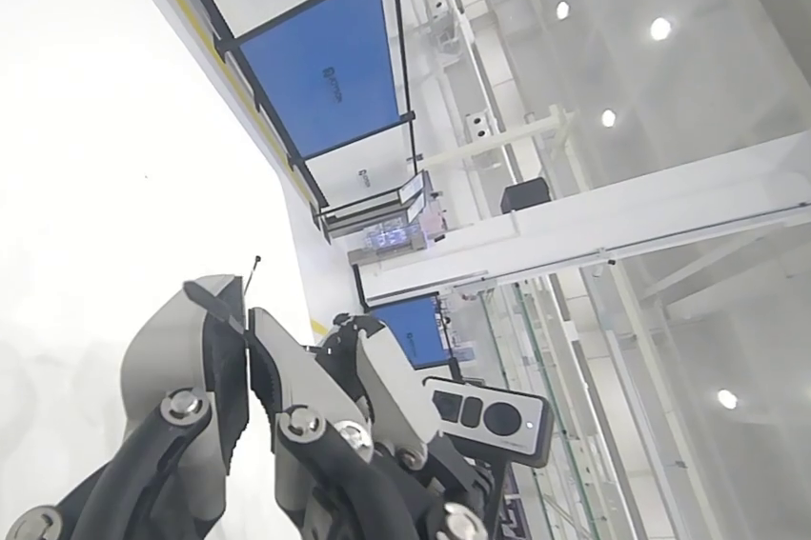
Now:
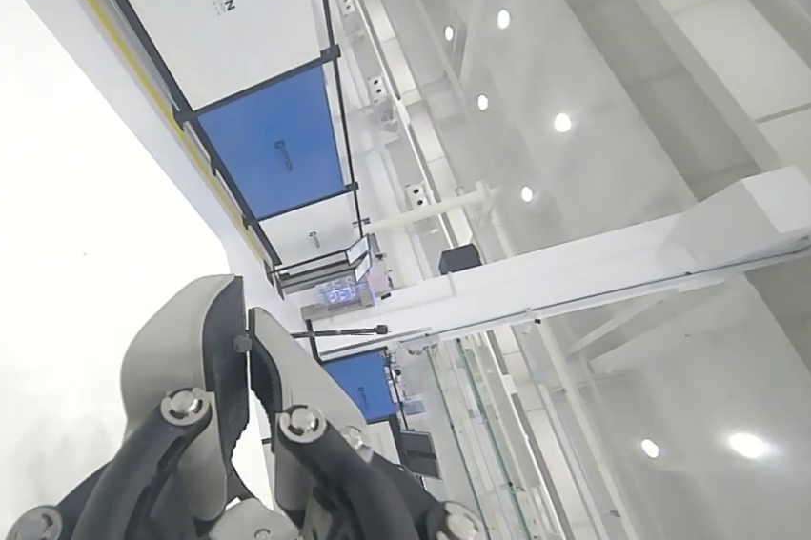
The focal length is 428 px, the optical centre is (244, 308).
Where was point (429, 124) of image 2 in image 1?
[496, 40]
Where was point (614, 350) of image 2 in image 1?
[695, 293]
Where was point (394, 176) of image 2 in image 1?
[452, 105]
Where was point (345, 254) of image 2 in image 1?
[397, 194]
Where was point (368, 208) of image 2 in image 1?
[423, 141]
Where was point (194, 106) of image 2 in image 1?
[236, 33]
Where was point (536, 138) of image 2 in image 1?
[625, 50]
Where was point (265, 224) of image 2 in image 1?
[311, 163]
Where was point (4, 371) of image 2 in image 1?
[74, 298]
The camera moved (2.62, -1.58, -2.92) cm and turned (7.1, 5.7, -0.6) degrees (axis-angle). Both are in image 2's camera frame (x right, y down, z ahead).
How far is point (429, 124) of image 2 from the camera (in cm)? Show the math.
Match in image 1: (496, 40)
Lens distortion: small
Without the rotation = (496, 40) rotated by (-7.1, -5.7, 0.6) degrees = (430, 122)
Shift in y = 122 - 124 = -2 px, too small to triangulate
Depth by eye ≈ 525.0 cm
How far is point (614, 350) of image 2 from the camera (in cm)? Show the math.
Match in image 1: (695, 293)
Lens distortion: too large to triangulate
Depth by eye ≈ 391.4 cm
